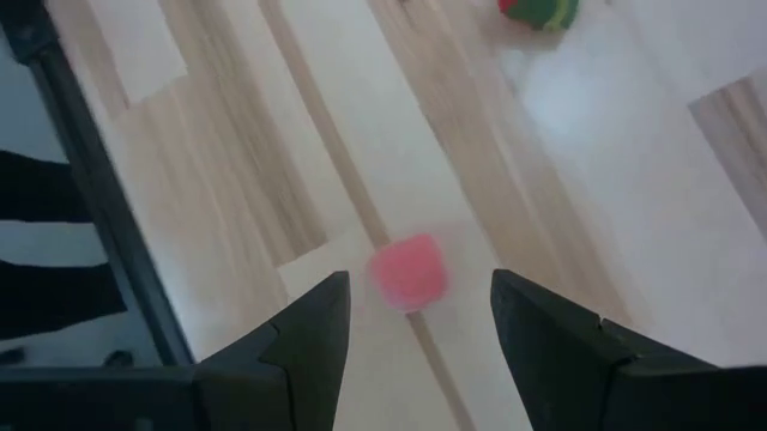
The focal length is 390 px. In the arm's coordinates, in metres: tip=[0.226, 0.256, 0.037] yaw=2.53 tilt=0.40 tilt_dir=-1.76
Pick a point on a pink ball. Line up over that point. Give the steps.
Pink ball: pixel (409, 271)
Where the gripper would land: (430, 266)
Error right in the picture ≈ -0.008 m
Error up in the picture ≈ -0.002 m
Picture right, in the arm's axes = (cos(yaw), sin(yaw)) = (cos(2.53), sin(2.53)) = (-0.819, 0.574)
Picture up, in the arm's axes = (-sin(yaw), cos(yaw)) = (-0.574, -0.819)
Move = error right × picture right + error up × picture up = -0.008 × (-0.819, 0.574) + (-0.002) × (-0.574, -0.819) = (0.008, -0.003) m
Target = tip + move = (0.226, 0.256) + (0.008, -0.003) = (0.234, 0.253) m
Length of the move = √(0.008² + (-0.003)²) = 0.009 m
Lined up to begin with (within 0.02 m)? 0.009 < 0.02, so yes
